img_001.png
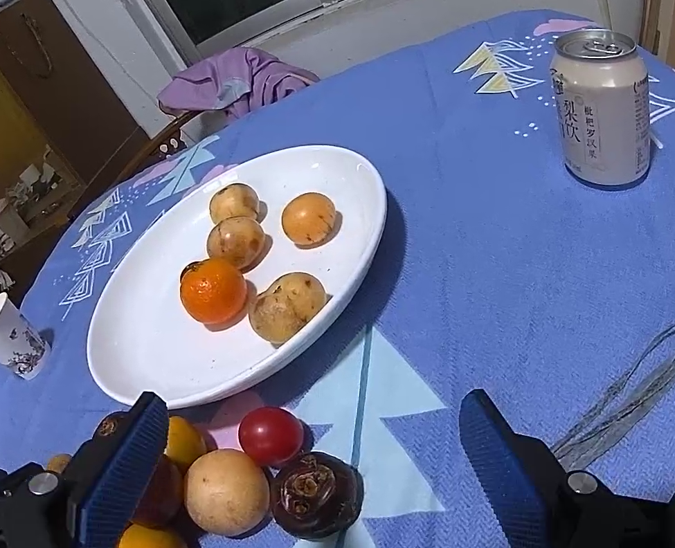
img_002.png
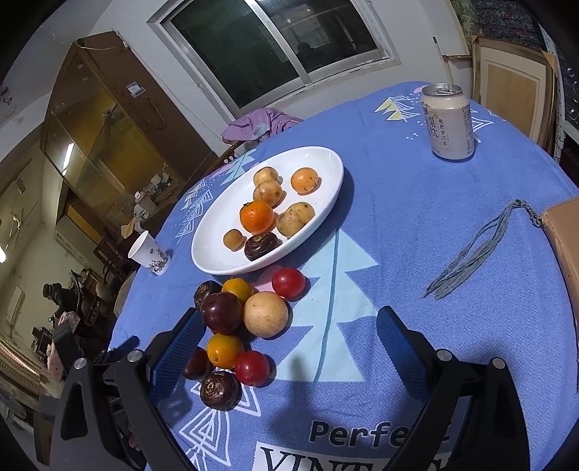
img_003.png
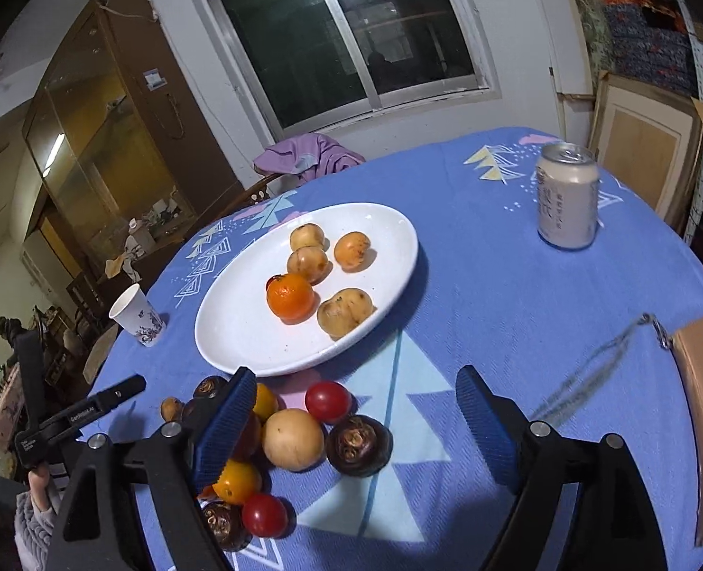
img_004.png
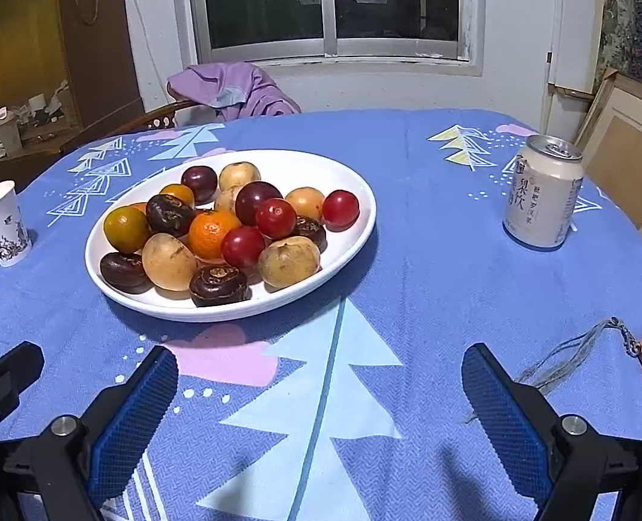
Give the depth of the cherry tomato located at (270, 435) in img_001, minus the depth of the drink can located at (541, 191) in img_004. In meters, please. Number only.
-0.072
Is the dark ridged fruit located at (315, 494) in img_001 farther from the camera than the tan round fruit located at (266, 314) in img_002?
Nope
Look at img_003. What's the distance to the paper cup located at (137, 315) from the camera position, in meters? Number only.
0.348
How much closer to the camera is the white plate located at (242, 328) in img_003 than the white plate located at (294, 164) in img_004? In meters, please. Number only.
0.086
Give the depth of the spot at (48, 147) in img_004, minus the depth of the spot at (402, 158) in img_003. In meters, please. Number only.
0.415
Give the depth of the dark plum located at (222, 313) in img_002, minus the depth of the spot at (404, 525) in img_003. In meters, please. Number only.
0.060
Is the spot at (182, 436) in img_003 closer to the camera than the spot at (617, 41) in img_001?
Yep
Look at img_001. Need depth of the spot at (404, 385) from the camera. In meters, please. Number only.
0.210
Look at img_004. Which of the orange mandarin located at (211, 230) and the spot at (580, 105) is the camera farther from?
spot at (580, 105)
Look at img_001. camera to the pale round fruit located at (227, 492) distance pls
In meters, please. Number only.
0.174
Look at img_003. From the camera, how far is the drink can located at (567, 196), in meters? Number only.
0.189
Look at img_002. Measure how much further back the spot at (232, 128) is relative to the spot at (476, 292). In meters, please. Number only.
0.959
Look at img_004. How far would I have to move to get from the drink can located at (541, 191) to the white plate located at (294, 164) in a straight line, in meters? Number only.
0.251
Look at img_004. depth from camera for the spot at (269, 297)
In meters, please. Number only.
0.219
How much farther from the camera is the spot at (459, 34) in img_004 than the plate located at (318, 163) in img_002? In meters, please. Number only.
0.870
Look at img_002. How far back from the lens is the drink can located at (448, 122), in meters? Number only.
0.175
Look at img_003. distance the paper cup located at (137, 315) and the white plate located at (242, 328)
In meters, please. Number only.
0.203
